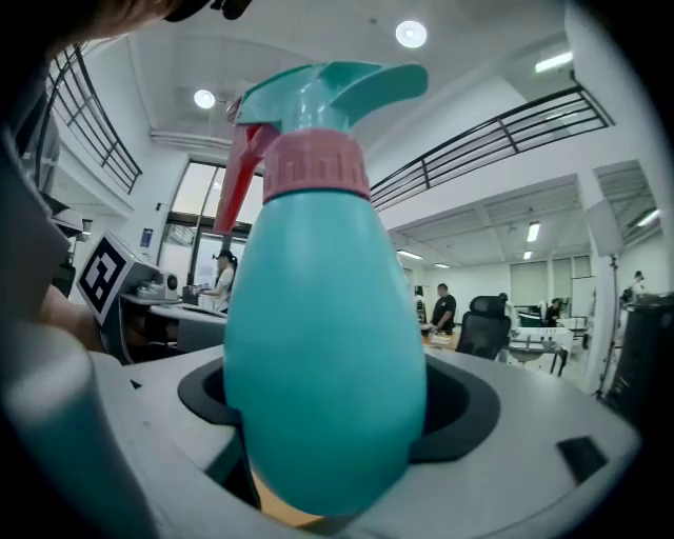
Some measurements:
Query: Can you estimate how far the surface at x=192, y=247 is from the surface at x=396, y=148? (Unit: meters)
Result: 5.295 meters
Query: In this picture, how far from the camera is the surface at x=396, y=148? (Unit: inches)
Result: 115.8 inches
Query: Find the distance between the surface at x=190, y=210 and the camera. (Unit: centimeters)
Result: 303.1 centimeters
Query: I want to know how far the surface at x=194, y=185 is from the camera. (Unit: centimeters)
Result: 308.1 centimeters
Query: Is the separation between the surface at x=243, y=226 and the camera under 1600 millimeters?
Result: No
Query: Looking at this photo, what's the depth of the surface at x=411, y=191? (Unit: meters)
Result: 2.584 meters
